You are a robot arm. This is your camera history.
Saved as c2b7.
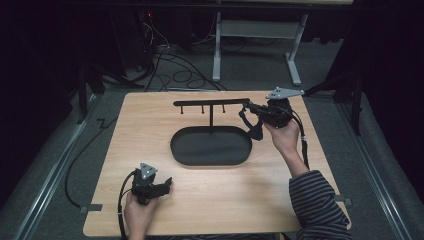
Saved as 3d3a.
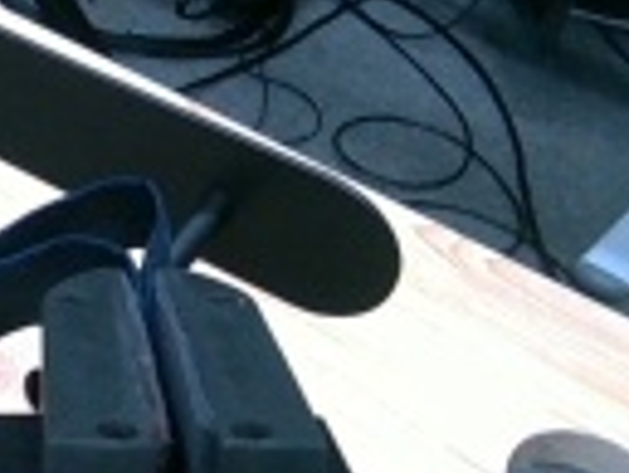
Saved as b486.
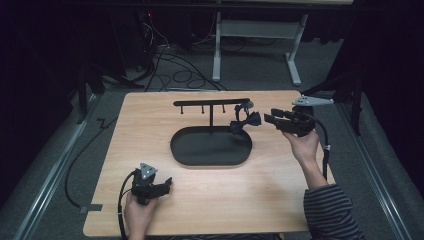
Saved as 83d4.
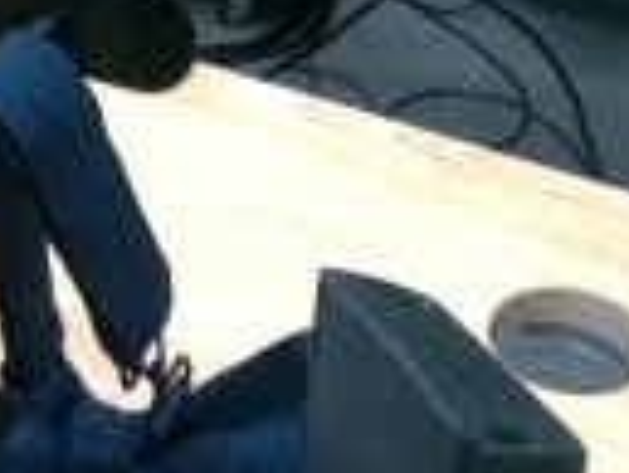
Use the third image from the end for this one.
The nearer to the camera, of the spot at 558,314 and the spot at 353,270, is the spot at 353,270.
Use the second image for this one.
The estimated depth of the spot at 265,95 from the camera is 1.592 m.
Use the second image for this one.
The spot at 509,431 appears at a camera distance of 0.368 m.
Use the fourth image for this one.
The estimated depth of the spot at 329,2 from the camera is 1.785 m.
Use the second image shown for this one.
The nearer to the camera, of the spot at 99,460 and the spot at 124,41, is the spot at 99,460.
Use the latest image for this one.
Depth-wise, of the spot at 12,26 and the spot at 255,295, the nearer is the spot at 12,26.
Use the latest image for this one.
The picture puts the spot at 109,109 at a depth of 0.476 m.
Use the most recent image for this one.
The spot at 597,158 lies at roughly 1.514 m from the camera.
